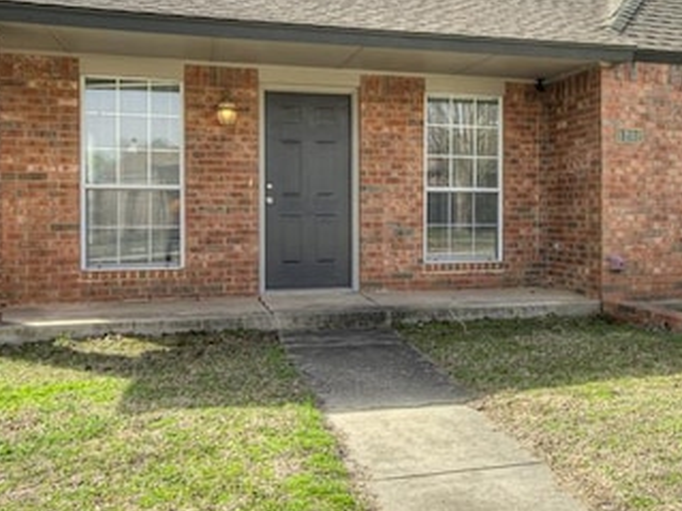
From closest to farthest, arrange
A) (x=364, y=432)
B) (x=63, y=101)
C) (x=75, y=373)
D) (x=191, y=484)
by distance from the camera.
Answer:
1. (x=191, y=484)
2. (x=364, y=432)
3. (x=75, y=373)
4. (x=63, y=101)

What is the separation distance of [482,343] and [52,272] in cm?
455

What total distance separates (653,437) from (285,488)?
216 centimetres

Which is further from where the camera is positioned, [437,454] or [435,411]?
[435,411]

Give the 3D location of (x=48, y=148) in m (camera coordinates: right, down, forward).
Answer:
(-3.12, -1.17, 6.91)

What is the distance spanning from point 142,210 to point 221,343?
6.91 ft

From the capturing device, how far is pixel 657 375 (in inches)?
202

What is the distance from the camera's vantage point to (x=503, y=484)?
3.40 m

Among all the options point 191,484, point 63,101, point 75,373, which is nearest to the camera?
point 191,484

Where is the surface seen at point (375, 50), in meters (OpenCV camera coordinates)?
(0.36, -2.15, 6.48)

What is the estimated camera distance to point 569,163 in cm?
769

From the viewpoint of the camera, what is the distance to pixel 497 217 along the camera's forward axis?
8.15 meters

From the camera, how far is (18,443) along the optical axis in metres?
3.86

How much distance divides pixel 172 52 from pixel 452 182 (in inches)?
144

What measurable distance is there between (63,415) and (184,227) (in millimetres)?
3348

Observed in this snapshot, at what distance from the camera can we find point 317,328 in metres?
6.64

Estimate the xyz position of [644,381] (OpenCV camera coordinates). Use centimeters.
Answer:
(228, 92, 497)

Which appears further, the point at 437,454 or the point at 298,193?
the point at 298,193

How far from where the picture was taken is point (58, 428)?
4065 mm

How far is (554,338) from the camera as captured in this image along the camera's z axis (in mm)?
6292

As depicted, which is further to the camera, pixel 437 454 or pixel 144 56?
pixel 144 56

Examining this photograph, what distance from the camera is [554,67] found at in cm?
727

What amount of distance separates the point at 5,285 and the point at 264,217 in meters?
2.75
